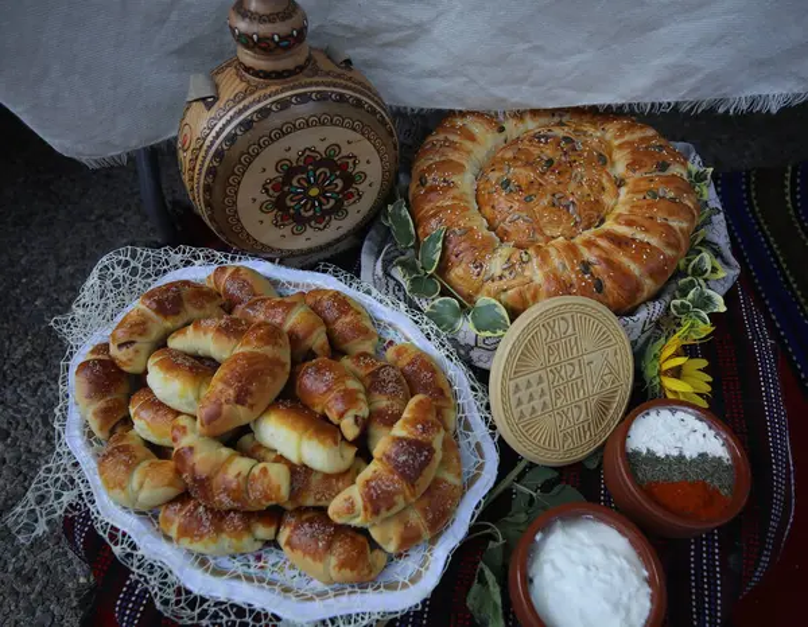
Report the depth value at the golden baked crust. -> Depth: 99.2 cm.
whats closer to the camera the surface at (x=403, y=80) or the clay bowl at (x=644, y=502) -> The closer one is the clay bowl at (x=644, y=502).
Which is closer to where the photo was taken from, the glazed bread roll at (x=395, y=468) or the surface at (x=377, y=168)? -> The glazed bread roll at (x=395, y=468) is closer.
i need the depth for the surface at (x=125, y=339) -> 86.4 cm or so.
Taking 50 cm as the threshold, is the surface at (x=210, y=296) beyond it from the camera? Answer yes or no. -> yes
